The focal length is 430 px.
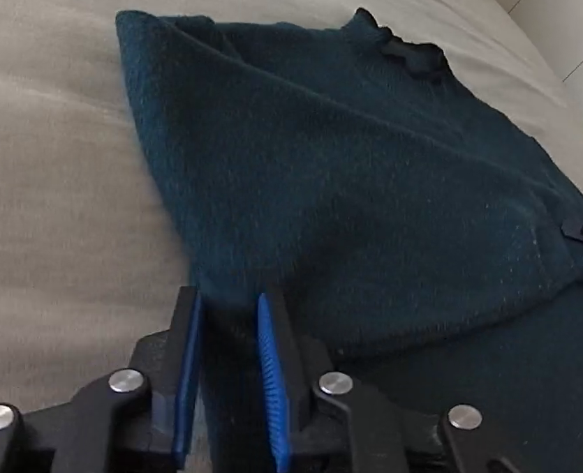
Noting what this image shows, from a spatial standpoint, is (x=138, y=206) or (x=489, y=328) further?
(x=489, y=328)

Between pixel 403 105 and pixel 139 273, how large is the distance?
0.729ft

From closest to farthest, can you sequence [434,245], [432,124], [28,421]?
[28,421], [434,245], [432,124]

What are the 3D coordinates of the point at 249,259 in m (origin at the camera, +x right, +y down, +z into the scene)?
(-0.014, 0.007, 0.141)

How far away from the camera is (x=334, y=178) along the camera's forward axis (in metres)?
0.186

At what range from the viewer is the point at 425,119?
28.6cm

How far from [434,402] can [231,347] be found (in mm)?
93

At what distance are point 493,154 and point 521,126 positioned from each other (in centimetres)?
21.0

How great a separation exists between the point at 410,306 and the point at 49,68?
177 millimetres

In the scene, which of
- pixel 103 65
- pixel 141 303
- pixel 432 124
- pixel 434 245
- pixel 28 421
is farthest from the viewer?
pixel 432 124

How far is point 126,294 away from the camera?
0.390 ft

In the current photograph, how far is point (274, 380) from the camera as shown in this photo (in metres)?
0.086

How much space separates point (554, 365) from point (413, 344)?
13.8cm

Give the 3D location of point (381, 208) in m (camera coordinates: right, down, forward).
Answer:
(0.042, -0.012, 0.195)

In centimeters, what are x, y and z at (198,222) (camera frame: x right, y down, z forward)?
(-3.0, -0.4, 13.9)

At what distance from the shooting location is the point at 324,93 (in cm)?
22.9

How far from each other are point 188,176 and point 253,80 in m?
0.073

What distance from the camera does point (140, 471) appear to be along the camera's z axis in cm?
6.6

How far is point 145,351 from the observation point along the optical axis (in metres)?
0.088

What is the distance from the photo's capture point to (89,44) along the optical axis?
0.525ft

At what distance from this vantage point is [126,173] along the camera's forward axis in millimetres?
139

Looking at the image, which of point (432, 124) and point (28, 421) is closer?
point (28, 421)

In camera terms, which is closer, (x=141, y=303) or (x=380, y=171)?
(x=141, y=303)
